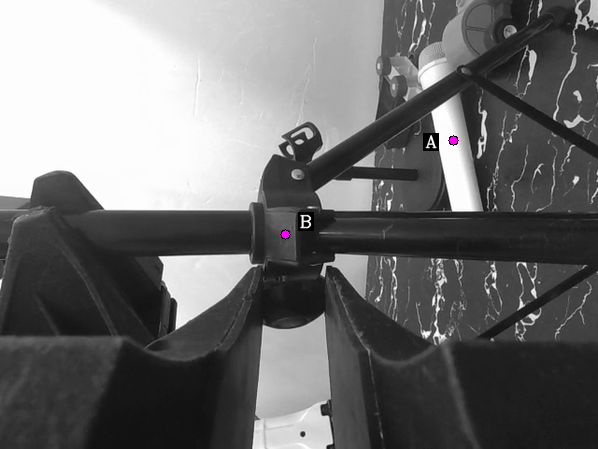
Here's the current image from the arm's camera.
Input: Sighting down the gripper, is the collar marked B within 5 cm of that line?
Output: yes
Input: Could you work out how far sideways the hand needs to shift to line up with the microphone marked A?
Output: Around 17.5 cm to the right.
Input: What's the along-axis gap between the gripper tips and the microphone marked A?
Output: Estimated 26.1 cm.
